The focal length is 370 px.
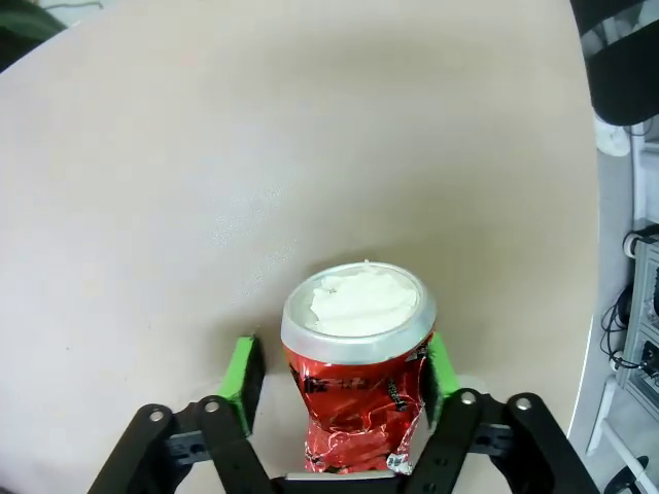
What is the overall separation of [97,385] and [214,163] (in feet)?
0.45

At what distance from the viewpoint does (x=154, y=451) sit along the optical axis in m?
0.08

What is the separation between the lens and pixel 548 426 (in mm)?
79

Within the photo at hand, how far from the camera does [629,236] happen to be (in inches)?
39.29

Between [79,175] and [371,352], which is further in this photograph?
[79,175]

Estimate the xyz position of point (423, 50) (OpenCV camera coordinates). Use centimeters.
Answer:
(3.4, -7.3, 11.7)

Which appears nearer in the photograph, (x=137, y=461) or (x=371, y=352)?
(x=137, y=461)

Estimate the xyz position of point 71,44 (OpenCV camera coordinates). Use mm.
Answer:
(-111, -90, 113)

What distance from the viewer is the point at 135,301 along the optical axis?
0.480 feet

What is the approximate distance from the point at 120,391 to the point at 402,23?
210 mm

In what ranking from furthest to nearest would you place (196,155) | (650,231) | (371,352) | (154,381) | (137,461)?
(650,231), (154,381), (196,155), (371,352), (137,461)

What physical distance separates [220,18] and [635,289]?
1399 millimetres

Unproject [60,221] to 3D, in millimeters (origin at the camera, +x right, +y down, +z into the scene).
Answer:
(-122, -15, 136)

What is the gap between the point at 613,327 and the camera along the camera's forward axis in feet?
3.64

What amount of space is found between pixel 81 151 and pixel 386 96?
125 millimetres

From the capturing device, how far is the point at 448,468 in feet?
0.24

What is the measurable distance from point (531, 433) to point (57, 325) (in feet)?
0.68

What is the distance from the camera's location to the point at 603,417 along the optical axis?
1.22 meters

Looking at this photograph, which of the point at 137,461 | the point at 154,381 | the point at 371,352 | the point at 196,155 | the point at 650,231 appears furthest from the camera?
the point at 650,231

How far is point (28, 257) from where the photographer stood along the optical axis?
14.1 centimetres

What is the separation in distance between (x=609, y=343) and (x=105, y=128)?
160.5 cm

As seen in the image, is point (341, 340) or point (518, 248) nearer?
point (341, 340)

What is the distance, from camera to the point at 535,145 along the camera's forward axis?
0.413 ft
